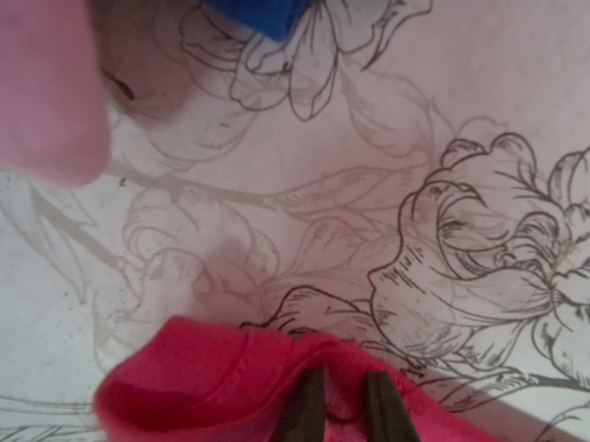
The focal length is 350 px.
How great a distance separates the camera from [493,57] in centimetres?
7.8

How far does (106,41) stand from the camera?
8.4 centimetres

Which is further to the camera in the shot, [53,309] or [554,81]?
[53,309]

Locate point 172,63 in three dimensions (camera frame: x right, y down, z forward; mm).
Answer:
(-28, -35, 84)

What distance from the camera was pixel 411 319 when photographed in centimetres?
9.6

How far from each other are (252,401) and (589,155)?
10.6 cm

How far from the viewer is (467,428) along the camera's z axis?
0.10 m

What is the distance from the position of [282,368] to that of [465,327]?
52mm

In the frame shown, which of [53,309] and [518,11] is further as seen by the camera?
[53,309]

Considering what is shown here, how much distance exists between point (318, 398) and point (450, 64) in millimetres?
82

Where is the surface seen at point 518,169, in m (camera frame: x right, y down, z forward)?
(0.060, -0.013, 0.084)

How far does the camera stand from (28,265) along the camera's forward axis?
0.322 feet

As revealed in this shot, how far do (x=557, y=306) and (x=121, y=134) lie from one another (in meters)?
0.12

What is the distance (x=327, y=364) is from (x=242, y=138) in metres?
0.06

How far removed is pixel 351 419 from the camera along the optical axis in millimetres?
98

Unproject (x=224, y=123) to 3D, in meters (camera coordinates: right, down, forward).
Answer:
(-0.016, -0.023, 0.087)

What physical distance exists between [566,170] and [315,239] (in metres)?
0.07

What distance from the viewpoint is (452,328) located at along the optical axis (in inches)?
3.76

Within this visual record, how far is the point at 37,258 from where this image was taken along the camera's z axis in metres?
0.10

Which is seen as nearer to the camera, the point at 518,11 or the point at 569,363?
the point at 518,11

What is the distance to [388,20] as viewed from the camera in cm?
7.8
